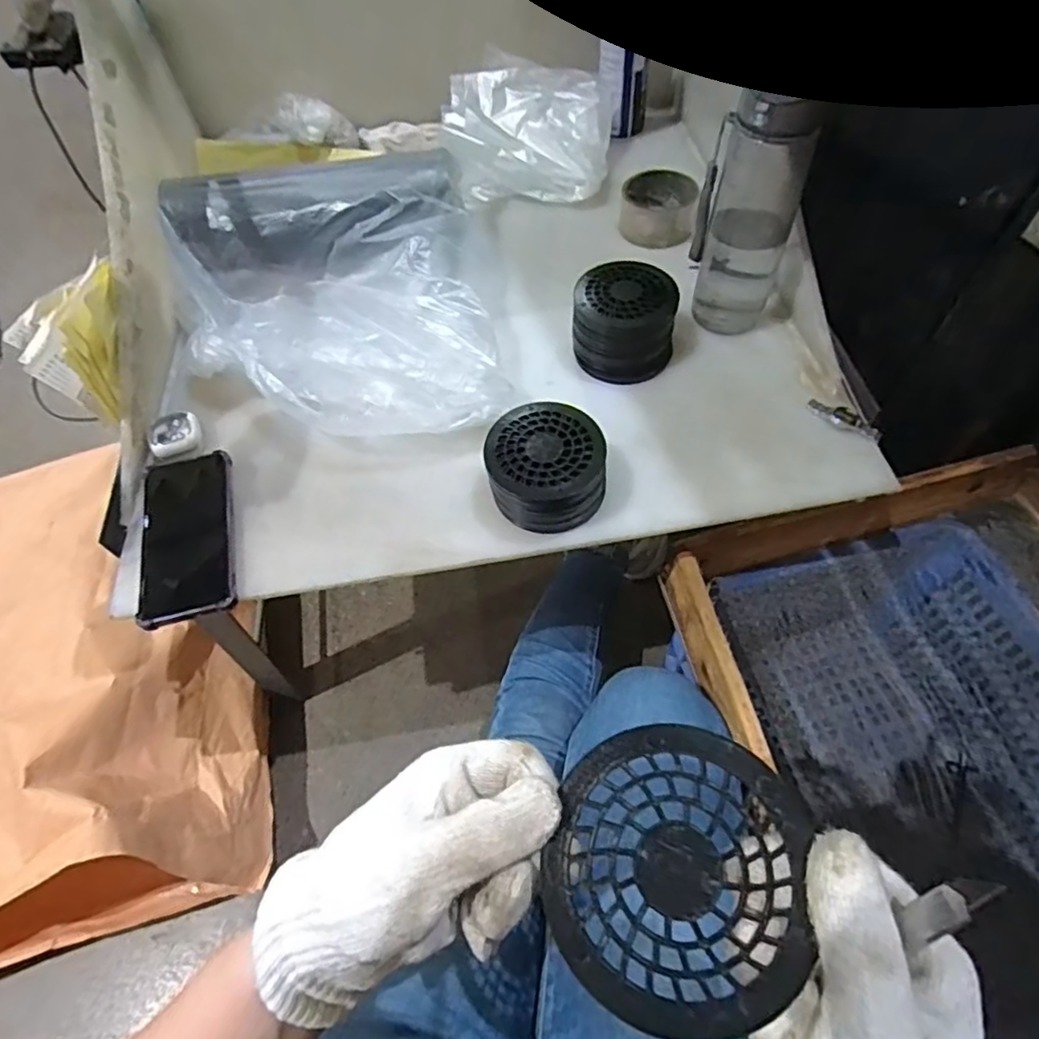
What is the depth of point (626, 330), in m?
0.572
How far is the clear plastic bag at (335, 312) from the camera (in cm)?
60.5
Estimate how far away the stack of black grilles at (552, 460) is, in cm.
52.0
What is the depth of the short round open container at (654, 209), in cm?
72.1
